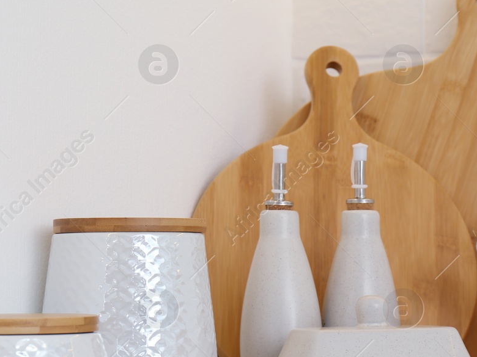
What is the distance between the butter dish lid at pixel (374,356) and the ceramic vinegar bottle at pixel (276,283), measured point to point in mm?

155

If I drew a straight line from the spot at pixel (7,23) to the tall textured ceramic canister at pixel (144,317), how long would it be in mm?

240

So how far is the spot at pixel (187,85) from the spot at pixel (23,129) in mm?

243

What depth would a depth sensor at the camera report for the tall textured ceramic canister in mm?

1078

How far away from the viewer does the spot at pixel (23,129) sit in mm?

1082

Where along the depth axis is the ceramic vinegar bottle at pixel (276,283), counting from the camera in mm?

1226

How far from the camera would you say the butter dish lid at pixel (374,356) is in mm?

1099

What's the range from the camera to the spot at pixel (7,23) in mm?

1071

